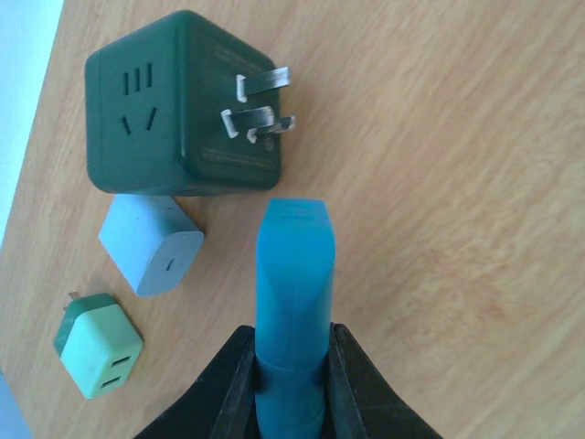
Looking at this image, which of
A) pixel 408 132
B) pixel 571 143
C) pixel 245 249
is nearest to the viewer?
pixel 571 143

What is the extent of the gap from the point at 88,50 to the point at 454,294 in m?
0.27

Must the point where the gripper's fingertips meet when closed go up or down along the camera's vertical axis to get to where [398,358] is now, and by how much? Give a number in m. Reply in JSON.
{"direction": "down", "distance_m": 0.018}

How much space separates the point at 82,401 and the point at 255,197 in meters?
0.21

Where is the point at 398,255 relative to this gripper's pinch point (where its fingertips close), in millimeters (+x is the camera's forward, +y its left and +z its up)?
(35, -39, 20)

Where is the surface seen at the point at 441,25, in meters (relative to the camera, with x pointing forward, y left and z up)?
(0.121, -0.052, 0.065)

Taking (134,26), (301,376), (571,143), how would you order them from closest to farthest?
(301,376)
(571,143)
(134,26)

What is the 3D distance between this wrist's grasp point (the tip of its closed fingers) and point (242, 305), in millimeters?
78

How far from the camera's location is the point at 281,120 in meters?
0.13

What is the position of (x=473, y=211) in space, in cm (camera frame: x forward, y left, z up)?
(11.7, -6.0, 0.2)

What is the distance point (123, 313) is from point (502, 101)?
0.22 m

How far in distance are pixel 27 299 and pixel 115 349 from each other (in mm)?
158

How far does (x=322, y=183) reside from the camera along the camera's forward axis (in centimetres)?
14.6

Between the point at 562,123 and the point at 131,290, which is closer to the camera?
the point at 562,123

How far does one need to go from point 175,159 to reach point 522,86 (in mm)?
109

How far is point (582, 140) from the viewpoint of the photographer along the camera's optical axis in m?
0.10

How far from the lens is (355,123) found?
138 millimetres

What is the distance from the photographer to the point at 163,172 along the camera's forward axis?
0.378 feet

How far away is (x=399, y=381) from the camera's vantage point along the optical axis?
130 millimetres

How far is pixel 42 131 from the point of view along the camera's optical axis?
27.6 cm

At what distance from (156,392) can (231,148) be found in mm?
160

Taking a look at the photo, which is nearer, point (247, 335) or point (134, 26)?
point (247, 335)

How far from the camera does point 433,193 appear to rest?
0.12 metres

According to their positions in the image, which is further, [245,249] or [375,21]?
[245,249]

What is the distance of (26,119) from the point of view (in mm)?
305

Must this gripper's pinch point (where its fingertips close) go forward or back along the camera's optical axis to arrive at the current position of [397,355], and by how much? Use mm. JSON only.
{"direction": "forward", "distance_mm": 36}

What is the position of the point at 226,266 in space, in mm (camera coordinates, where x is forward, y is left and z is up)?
(175, 31, -24)
